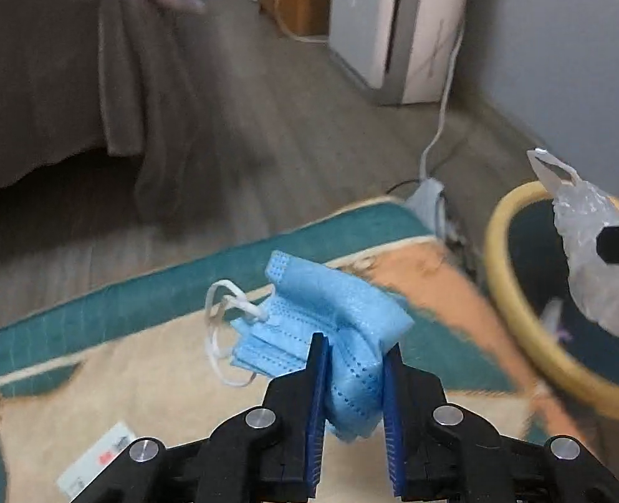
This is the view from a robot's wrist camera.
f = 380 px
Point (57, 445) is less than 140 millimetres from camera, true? nope
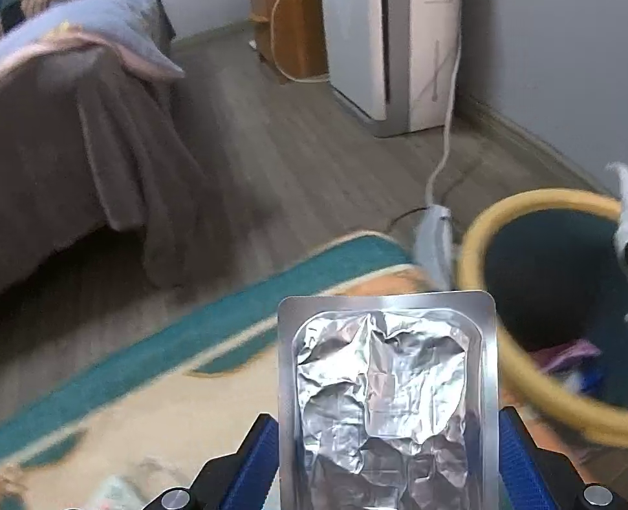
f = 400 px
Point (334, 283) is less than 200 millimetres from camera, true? nope
